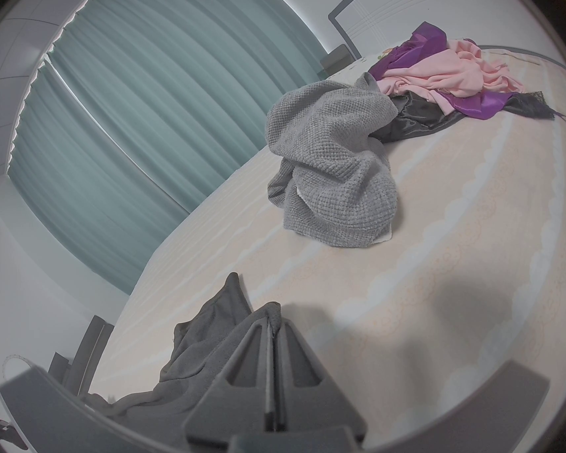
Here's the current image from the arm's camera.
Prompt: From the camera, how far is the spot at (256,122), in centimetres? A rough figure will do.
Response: 118 centimetres

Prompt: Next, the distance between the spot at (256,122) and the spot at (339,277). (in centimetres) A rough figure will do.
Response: 136 centimetres

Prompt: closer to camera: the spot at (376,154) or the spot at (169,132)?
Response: The spot at (376,154)

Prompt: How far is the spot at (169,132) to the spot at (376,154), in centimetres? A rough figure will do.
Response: 145 centimetres

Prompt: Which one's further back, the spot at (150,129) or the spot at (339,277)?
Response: The spot at (150,129)

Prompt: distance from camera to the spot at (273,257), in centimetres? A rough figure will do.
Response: 20 centimetres

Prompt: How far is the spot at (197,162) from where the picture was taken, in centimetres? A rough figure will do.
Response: 122 centimetres

